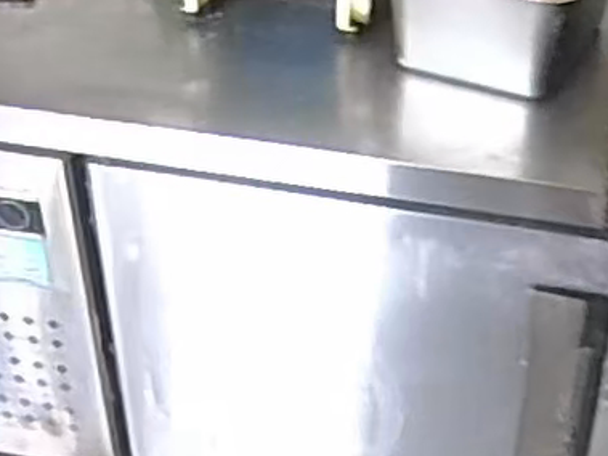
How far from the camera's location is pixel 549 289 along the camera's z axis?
116.7cm

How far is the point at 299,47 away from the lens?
1447 mm

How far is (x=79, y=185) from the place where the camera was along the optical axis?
127.9 cm

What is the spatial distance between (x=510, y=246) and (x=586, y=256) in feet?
0.292

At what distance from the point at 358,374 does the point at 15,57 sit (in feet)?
2.241

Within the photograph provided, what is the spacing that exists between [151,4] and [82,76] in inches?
5.95

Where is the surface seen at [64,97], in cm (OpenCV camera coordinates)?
(-34.9, -19.8, 153.1)

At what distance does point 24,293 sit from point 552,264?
0.742 m

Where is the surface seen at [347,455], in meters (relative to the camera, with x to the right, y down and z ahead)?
(0.072, 0.346, 1.548)

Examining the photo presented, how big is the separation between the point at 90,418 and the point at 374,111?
0.626 metres

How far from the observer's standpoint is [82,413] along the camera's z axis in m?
1.566

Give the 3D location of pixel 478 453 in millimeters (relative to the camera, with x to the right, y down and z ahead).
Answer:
(245, 312, 1369)

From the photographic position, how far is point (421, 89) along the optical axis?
1.276 metres

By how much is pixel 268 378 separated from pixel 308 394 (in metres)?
0.066

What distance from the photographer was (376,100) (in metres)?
1.392

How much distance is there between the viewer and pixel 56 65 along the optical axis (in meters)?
1.512

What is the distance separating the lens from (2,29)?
4.862 feet

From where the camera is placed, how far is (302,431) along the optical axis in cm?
156.5
